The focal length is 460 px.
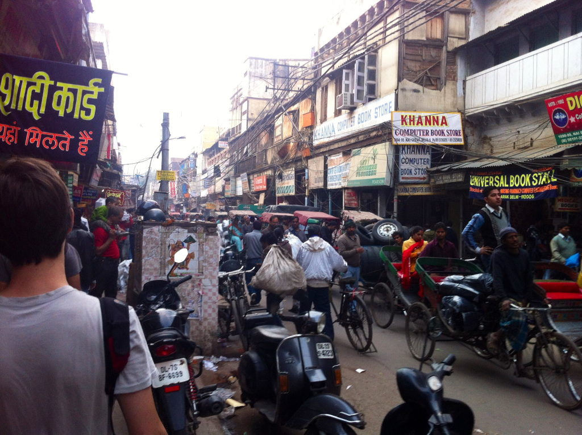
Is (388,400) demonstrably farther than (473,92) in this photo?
No

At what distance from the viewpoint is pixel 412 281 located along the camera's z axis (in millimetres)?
7734

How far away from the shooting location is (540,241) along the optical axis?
473 inches

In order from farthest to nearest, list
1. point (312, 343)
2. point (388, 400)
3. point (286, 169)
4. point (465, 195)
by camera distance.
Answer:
point (286, 169) → point (465, 195) → point (388, 400) → point (312, 343)

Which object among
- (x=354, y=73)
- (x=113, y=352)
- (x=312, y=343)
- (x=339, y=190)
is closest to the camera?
(x=113, y=352)

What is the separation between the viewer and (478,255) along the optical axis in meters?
6.42

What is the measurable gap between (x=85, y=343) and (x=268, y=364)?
3047 mm

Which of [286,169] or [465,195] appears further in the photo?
[286,169]

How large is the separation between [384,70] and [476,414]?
15.8 meters

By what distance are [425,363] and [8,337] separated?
223 inches

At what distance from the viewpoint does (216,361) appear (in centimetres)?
614

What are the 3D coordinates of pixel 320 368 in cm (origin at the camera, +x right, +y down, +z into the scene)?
(24, 124, 382)

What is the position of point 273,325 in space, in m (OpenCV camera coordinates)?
(-0.18, 1.08, 4.61)

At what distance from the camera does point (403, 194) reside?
1677cm

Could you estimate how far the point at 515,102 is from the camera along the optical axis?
46.0ft

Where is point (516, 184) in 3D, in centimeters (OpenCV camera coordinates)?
(574, -84, 1177)

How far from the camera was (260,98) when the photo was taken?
144 ft

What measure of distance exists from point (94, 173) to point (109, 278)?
13.3 m

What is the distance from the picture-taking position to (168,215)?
1600cm

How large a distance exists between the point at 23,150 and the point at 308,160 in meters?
21.0

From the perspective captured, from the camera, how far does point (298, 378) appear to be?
147 inches

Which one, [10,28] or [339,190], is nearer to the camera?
[10,28]

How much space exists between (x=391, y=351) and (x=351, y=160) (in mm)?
14242
